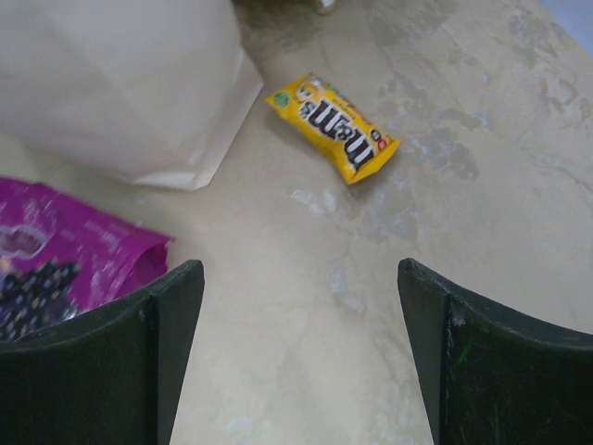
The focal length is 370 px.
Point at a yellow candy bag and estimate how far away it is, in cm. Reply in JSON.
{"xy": [311, 104], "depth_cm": 32.0}
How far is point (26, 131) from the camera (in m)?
0.212
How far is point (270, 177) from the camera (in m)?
0.337
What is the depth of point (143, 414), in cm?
9.4
